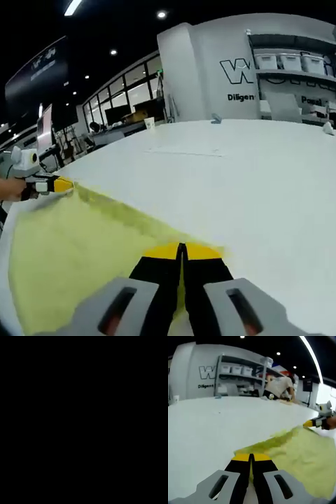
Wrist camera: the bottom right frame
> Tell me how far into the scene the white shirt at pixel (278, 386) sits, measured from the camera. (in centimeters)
Approximately 136.0 cm.
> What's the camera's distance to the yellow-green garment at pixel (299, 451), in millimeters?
Approximately 147 mm.
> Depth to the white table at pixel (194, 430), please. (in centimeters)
Approximately 17.6 cm.
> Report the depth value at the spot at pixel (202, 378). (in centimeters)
Approximately 171.2 cm.
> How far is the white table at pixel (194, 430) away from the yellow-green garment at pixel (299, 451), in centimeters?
Approximately 30.0 cm.
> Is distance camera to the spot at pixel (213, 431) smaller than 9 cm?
No.
